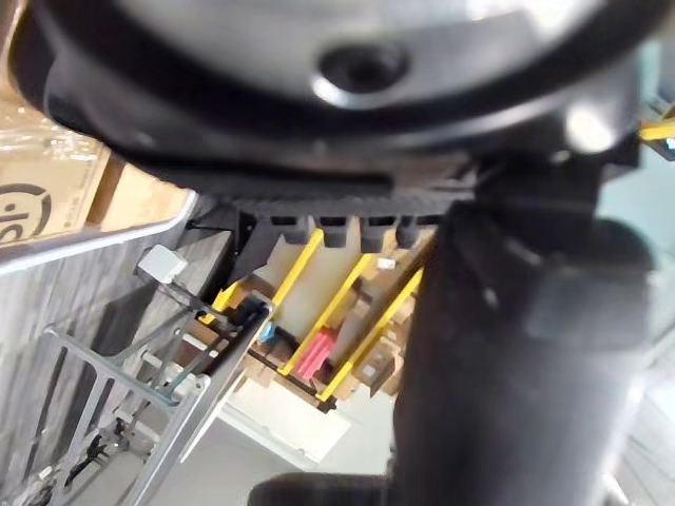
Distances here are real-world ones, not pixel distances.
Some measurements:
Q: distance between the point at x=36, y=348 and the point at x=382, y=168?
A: It's about 1.961 m.
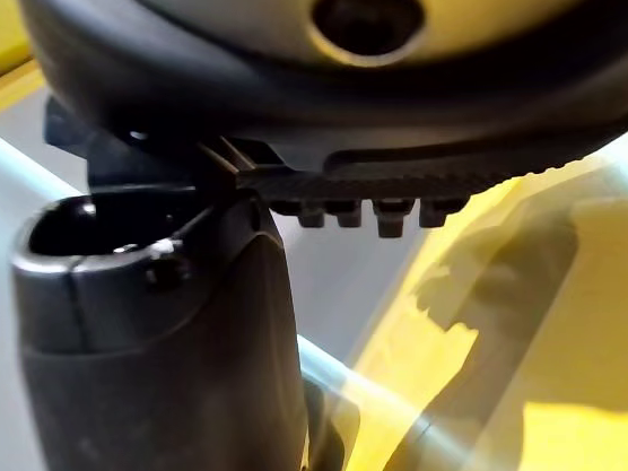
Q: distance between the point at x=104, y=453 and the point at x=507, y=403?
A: It's about 0.067 m.
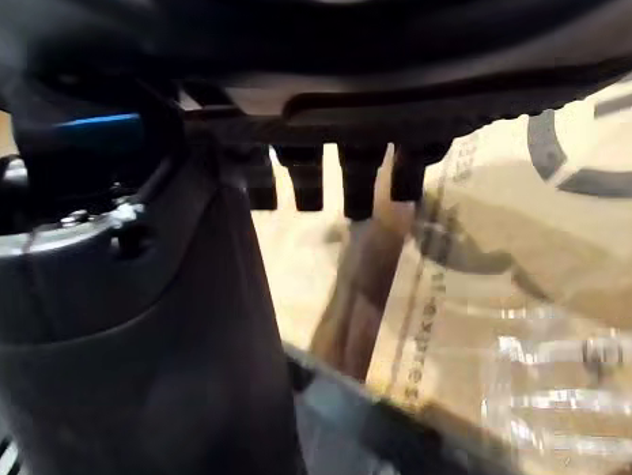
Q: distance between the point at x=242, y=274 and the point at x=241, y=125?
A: It's about 0.024 m.
